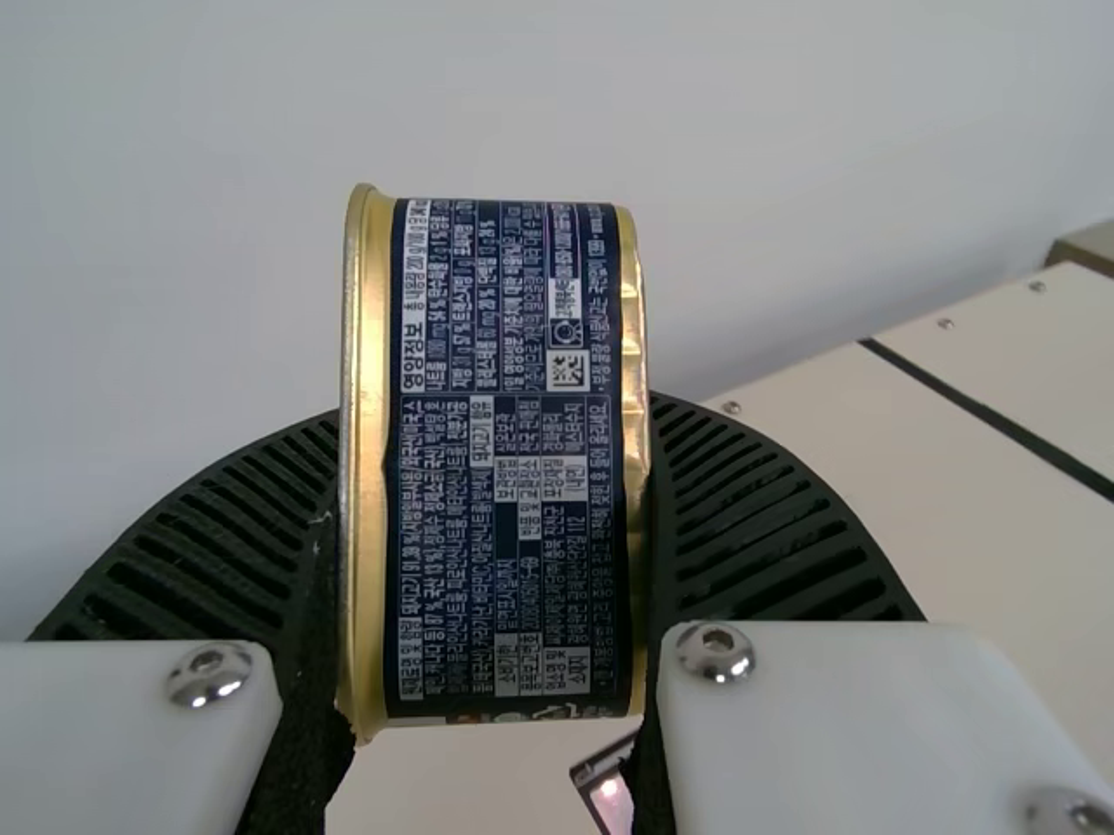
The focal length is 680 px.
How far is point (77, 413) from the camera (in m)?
0.376
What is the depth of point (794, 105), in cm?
48.1
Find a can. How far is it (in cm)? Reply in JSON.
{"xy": [507, 453], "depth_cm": 10.3}
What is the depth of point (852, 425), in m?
0.510
